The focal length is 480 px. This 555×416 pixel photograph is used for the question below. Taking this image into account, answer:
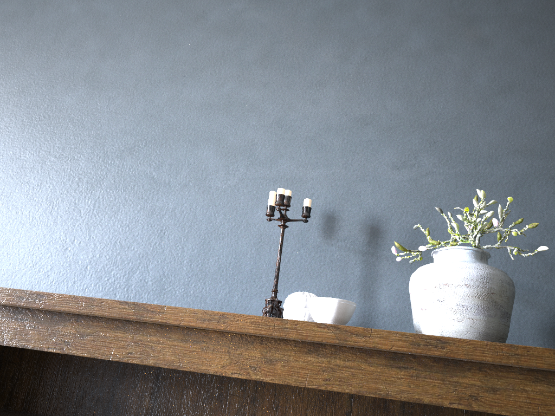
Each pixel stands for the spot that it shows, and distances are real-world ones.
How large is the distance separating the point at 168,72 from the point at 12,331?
3.70 feet

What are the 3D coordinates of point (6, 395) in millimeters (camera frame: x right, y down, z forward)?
(-852, 567, 1513)

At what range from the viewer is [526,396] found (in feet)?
3.10

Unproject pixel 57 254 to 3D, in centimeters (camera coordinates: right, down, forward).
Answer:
(-78, 14, 170)

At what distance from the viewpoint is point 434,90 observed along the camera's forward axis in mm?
1668

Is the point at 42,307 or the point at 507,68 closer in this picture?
the point at 42,307

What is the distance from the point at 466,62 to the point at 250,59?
2.57 feet

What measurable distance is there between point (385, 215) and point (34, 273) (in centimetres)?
123

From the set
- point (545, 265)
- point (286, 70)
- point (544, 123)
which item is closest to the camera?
point (545, 265)

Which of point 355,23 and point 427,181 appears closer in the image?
point 427,181

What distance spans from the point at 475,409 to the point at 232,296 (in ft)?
2.65

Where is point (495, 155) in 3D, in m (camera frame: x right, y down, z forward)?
(0.71, -0.20, 1.56)

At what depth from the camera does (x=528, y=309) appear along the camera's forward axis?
139 cm

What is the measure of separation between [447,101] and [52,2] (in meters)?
1.73

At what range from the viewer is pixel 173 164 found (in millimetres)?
1741

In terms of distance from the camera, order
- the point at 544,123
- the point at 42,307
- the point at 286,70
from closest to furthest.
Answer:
the point at 42,307 → the point at 544,123 → the point at 286,70

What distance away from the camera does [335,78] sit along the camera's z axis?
175cm

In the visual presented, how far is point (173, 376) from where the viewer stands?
4.75 feet

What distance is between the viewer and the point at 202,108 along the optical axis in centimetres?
180

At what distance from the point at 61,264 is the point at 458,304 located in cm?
131

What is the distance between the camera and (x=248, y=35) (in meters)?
1.88

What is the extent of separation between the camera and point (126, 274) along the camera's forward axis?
163cm
